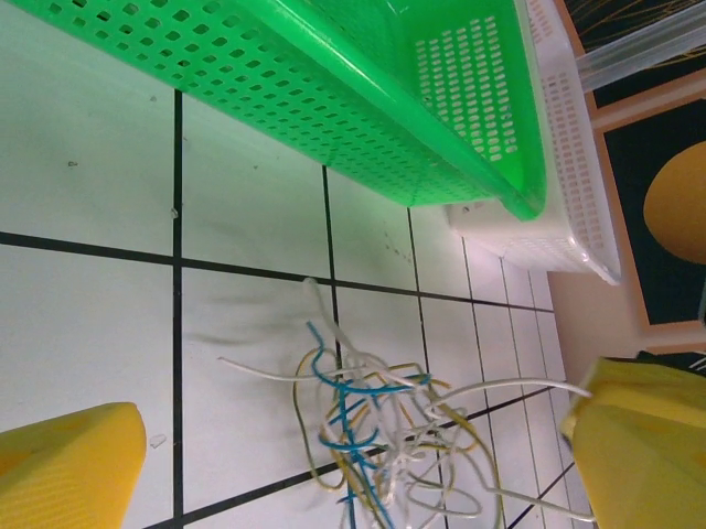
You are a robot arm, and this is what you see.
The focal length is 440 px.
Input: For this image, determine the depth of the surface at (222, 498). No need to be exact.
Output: I'd estimate 18 cm.
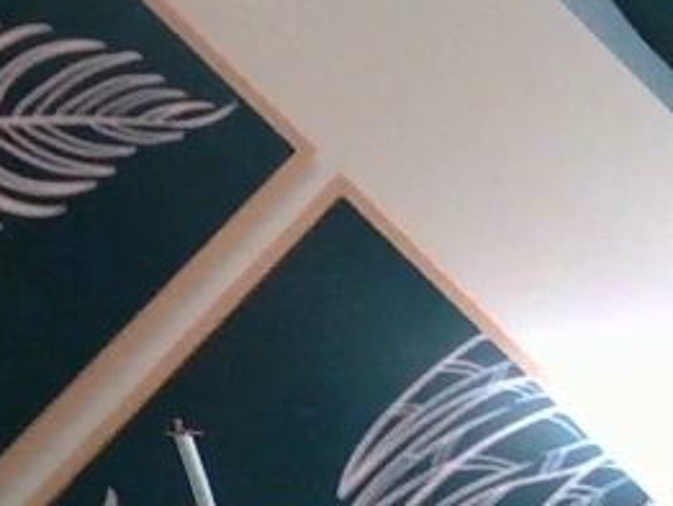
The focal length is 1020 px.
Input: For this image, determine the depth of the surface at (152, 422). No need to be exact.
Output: I'd estimate 66 cm.
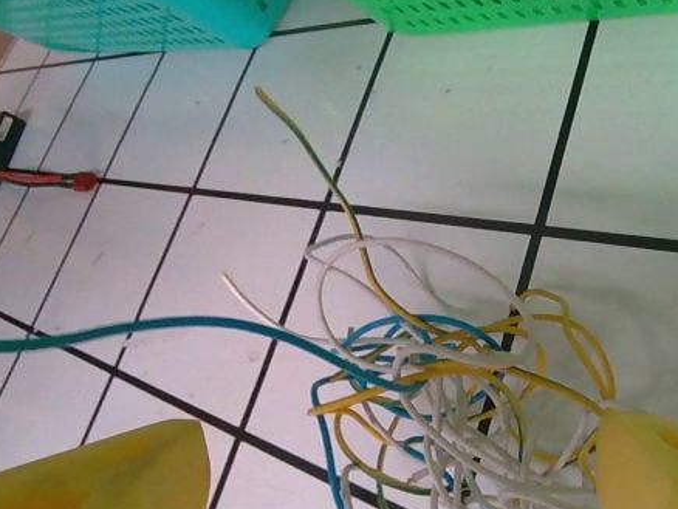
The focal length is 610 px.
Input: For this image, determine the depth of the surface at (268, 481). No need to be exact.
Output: I'd estimate 23 cm.
